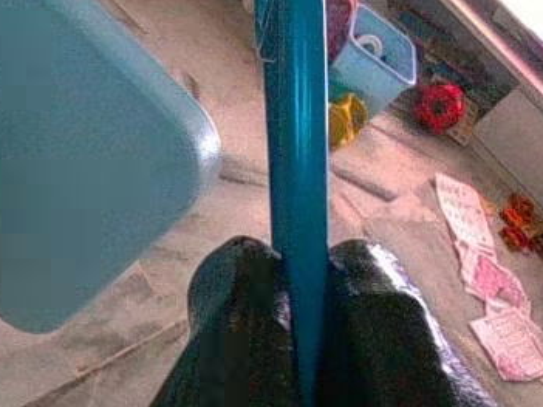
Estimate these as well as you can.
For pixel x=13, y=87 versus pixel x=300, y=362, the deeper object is pixel x=13, y=87.
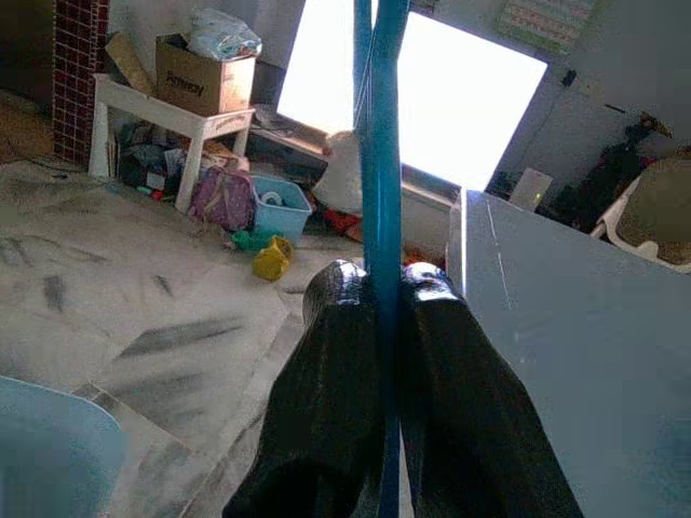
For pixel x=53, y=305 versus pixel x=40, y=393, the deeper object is pixel x=53, y=305.
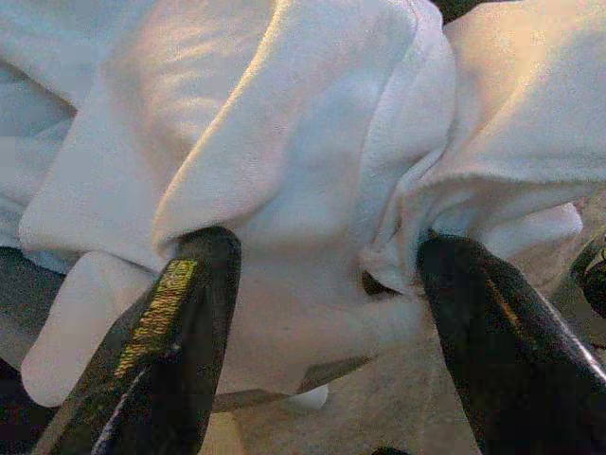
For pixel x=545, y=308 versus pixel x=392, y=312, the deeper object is pixel x=392, y=312.
